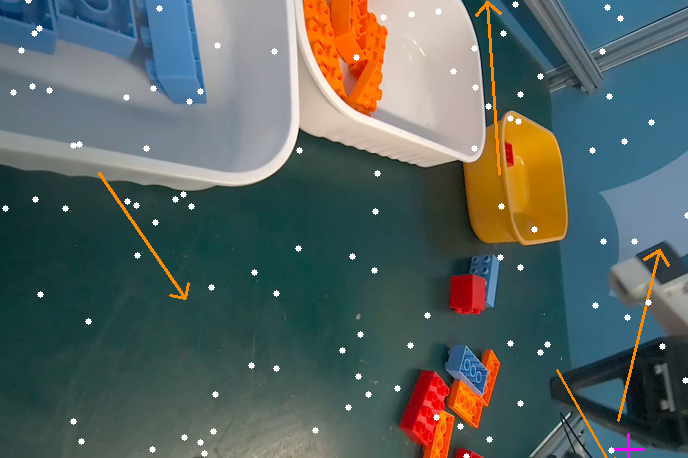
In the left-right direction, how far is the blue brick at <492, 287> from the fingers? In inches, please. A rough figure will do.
5 inches to the right
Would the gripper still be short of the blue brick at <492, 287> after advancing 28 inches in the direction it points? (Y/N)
N
